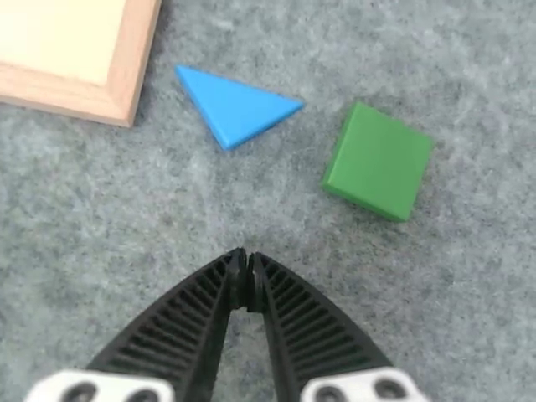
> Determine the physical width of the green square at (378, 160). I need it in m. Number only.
0.036
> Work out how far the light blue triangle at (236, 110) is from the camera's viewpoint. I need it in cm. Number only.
13.7
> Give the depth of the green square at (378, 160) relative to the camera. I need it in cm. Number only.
14.4
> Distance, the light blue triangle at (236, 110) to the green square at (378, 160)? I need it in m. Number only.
0.057
